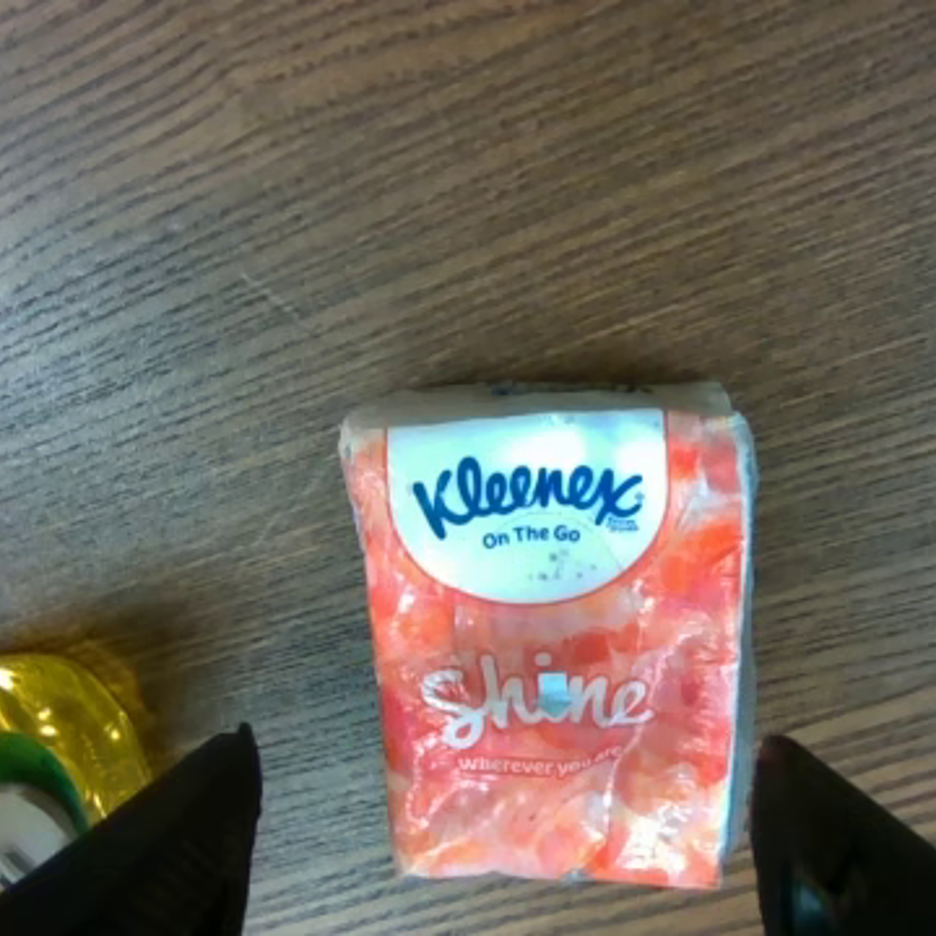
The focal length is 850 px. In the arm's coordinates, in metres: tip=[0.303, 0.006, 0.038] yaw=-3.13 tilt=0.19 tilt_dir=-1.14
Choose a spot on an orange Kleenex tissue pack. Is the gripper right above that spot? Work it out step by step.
Orange Kleenex tissue pack: pixel (549, 503)
Where the gripper would land: (516, 672)
Offset right in the picture ≈ 0.003 m
Offset up in the picture ≈ 0.025 m
Picture right, in the arm's axes = (cos(yaw), sin(yaw)) = (cos(-3.13), sin(-3.13)) = (-1.000, -0.012)
Picture up, in the arm's axes = (-sin(yaw), cos(yaw)) = (0.012, -1.000)
Move = offset right · picture right + offset up · picture up = 0.003 · (-1.000, -0.012) + 0.025 · (0.012, -1.000) = (-0.003, -0.025) m
New position = tip + move = (0.303, 0.006) + (-0.003, -0.025) = (0.300, -0.019) m
Length of the move = √((-0.003)² + (-0.025)²) = 0.025 m
Lined up (within 0.02 m)? 0.025 ≥ 0.02, so no
